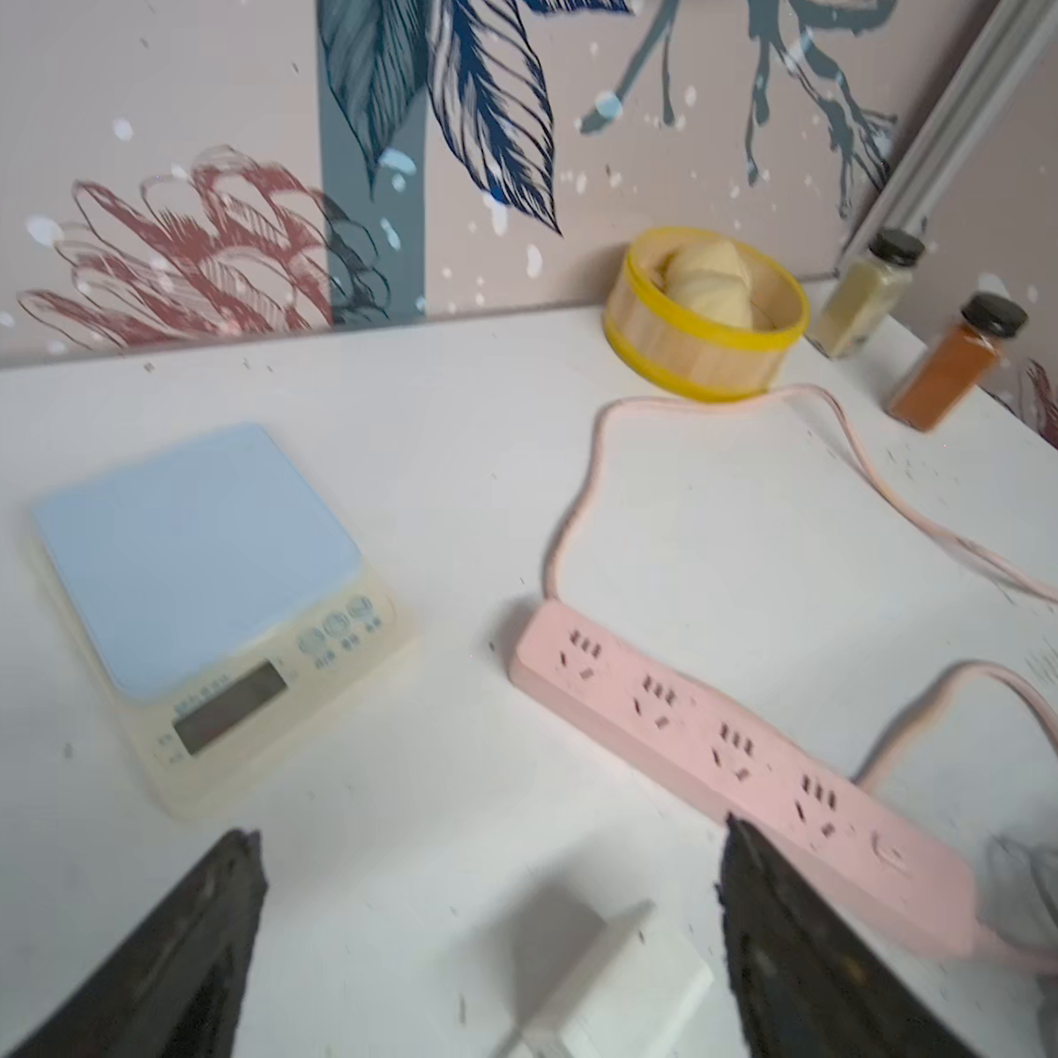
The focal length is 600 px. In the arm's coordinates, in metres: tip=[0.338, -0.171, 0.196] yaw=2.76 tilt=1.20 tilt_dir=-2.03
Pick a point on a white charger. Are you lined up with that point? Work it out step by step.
White charger: pixel (619, 1008)
Where the gripper would land if lowered straight down: (389, 984)
Offset right in the picture ≈ 0.074 m
Offset up in the picture ≈ -0.009 m
Picture right, in the arm's axes = (cos(yaw), sin(yaw)) = (cos(2.76), sin(2.76)) = (-0.928, 0.372)
Picture up, in the arm's axes = (-sin(yaw), cos(yaw)) = (-0.372, -0.928)
Move = offset right · picture right + offset up · picture up = 0.074 · (-0.928, 0.372) + (-0.009) · (-0.372, -0.928) = (-0.065, 0.036) m
New position = tip + move = (0.338, -0.171) + (-0.065, 0.036) = (0.273, -0.135) m
Distance to move = √((-0.065)² + 0.036²) = 0.074 m
Lined up (within 0.02 m)? 0.074 ≥ 0.02, so no
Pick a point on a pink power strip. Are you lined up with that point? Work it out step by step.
Pink power strip: pixel (684, 733)
Where the gripper would land if lowered straight down: (389, 984)
Offset right in the picture ≈ 0.136 m
Offset up in the picture ≈ 0.094 m
Picture right, in the arm's axes = (cos(yaw), sin(yaw)) = (cos(2.76), sin(2.76)) = (-0.928, 0.372)
Picture up, in the arm's axes = (-sin(yaw), cos(yaw)) = (-0.372, -0.928)
Move = offset right · picture right + offset up · picture up = 0.136 · (-0.928, 0.372) + 0.094 · (-0.372, -0.928) = (-0.161, -0.037) m
New position = tip + move = (0.338, -0.171) + (-0.161, -0.037) = (0.177, -0.208) m
Distance to move = √((-0.161)² + (-0.037)²) = 0.165 m
Lined up (within 0.02 m)? 0.165 ≥ 0.02, so no
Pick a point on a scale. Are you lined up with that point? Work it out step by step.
Scale: pixel (231, 611)
Where the gripper would land if lowered straight down: (389, 984)
Offset right in the picture ≈ -0.091 m
Offset up in the picture ≈ 0.133 m
Picture right, in the arm's axes = (cos(yaw), sin(yaw)) = (cos(2.76), sin(2.76)) = (-0.928, 0.372)
Picture up, in the arm's axes = (-sin(yaw), cos(yaw)) = (-0.372, -0.928)
Move = offset right · picture right + offset up · picture up = -0.091 · (-0.928, 0.372) + 0.133 · (-0.372, -0.928) = (0.035, -0.157) m
New position = tip + move = (0.338, -0.171) + (0.035, -0.157) = (0.373, -0.328) m
Distance to move = √(0.035² + (-0.157)²) = 0.161 m
Lined up (within 0.02 m)? 0.161 ≥ 0.02, so no
